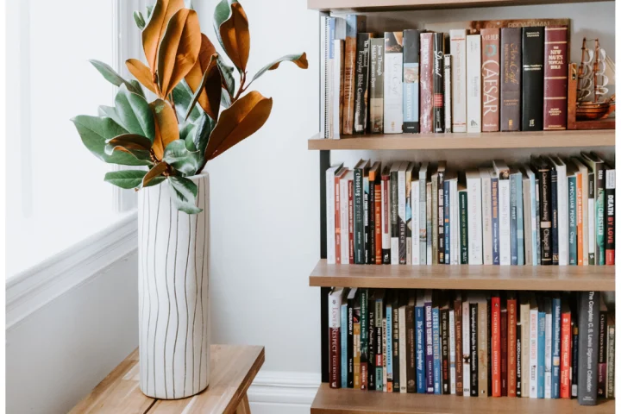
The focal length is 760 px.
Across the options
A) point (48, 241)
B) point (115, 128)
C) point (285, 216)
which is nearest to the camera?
point (115, 128)

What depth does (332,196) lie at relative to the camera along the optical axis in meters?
1.94

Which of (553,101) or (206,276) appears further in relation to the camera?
(553,101)

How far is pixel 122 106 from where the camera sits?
130 centimetres

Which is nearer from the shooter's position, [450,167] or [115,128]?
[115,128]

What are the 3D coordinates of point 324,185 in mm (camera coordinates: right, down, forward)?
(40, -59, 2121)

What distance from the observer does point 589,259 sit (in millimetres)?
1884

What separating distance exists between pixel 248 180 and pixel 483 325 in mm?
782

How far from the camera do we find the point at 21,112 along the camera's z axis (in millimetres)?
1500

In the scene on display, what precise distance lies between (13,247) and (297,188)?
0.93 m

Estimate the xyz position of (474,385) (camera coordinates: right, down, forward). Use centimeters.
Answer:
(42, 46, 194)

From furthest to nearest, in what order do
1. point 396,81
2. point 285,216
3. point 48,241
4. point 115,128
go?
1. point 285,216
2. point 396,81
3. point 48,241
4. point 115,128

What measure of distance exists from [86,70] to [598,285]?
50.7 inches

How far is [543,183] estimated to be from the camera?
187 centimetres

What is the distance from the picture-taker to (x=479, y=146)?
5.82 ft

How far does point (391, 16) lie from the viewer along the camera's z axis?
2.04 metres

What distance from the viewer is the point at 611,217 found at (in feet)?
6.06

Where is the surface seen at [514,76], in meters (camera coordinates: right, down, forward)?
(0.49, -0.32, 1.84)

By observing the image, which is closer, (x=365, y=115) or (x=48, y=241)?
(x=48, y=241)

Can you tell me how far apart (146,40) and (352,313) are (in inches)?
37.2

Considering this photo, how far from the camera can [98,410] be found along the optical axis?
1.41 meters

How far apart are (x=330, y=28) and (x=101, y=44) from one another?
549 mm

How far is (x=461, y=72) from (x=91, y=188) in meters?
0.93
